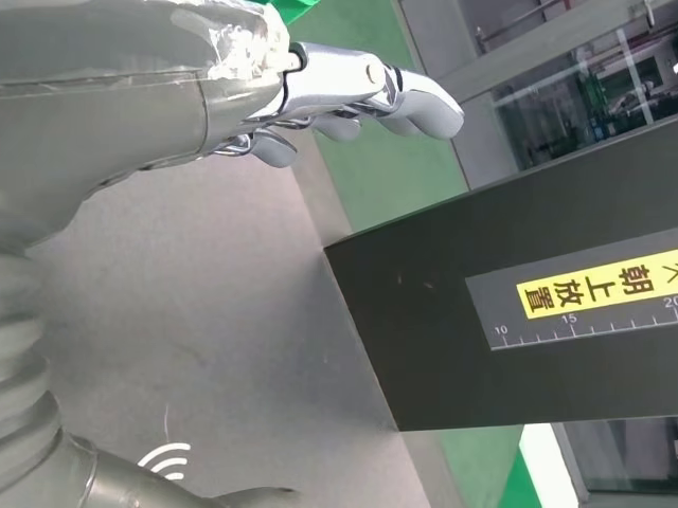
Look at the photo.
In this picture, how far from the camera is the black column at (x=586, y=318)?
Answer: Approximately 23.4 centimeters
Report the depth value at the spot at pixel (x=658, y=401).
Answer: Approximately 22.6 centimeters
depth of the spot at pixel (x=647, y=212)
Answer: Approximately 20.7 centimeters
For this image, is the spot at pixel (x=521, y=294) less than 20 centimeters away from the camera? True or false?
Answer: False
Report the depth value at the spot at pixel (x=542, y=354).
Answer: Approximately 25.1 centimeters
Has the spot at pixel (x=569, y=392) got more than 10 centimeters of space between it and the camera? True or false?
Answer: True
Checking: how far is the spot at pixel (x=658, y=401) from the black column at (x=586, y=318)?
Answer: Approximately 5.4 centimeters
